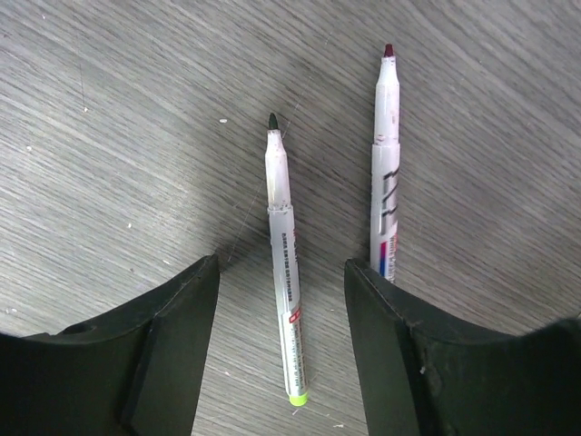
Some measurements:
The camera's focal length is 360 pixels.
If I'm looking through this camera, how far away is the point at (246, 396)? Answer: 18.0 cm
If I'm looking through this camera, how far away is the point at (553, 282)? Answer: 16.0 cm
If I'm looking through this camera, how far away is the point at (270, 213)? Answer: 13.6 cm
